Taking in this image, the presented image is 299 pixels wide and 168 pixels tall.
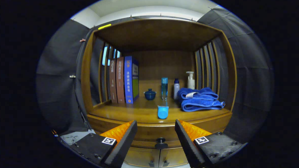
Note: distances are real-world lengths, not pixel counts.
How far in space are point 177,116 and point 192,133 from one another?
0.570 feet

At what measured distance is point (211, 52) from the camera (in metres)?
0.312

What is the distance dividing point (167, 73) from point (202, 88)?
26.4 centimetres

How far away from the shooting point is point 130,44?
422 millimetres

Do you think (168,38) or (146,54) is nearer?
(168,38)

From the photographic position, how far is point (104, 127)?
0.204m

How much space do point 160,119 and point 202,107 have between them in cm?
16.1

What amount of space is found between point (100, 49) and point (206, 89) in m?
1.247

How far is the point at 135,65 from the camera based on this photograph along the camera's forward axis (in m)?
0.458

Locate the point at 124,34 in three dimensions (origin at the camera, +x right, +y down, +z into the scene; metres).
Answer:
(-0.118, -0.256, 0.297)

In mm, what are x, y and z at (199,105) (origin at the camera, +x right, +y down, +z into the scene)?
(171, 83, 241)

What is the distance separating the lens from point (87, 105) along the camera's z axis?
231mm

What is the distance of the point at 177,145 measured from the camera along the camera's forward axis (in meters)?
0.180

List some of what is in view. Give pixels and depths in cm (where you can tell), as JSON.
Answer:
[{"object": "light blue tube", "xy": [163, 112], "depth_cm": 22.8}, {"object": "small dark blue lidded cup", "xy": [149, 94], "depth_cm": 44.5}, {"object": "countertop", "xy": [124, 113], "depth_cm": 28.0}, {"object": "white bottle", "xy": [177, 88]}, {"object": "dark round knob", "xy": [161, 142]}, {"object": "tall blue bottle", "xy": [164, 88], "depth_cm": 45.1}]

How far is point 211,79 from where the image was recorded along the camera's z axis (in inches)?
13.03

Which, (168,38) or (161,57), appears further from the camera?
(161,57)

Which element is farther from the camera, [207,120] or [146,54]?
[146,54]

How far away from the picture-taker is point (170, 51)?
532 mm
